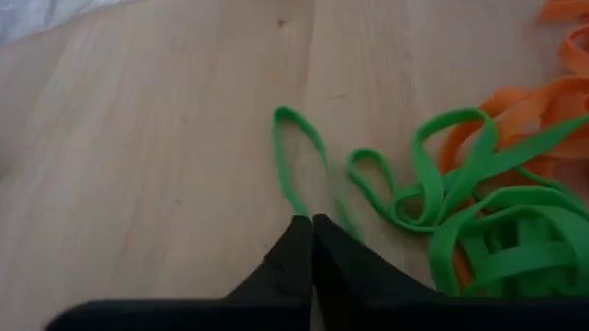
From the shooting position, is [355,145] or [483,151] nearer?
[483,151]

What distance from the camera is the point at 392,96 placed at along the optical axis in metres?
0.13

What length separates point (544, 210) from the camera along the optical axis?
90 millimetres

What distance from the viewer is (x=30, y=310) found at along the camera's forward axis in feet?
0.35

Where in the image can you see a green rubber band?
[299, 162]

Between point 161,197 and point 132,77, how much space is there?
6.6 cm

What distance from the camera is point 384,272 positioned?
6.8cm

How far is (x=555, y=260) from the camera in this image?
8.3cm

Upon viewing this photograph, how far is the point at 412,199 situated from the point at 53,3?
0.22 metres

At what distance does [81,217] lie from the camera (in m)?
0.12

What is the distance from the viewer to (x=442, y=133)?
0.12 meters

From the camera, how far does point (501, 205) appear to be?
9.6 centimetres

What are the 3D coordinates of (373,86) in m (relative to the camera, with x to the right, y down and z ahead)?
(0.031, -0.031, 0.132)

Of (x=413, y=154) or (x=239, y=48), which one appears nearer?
(x=413, y=154)

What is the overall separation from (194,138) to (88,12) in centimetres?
11.3

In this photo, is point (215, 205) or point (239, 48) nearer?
point (215, 205)

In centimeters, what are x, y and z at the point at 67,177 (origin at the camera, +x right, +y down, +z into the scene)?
(-9.2, 0.5, 12.9)

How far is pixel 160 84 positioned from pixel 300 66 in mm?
63
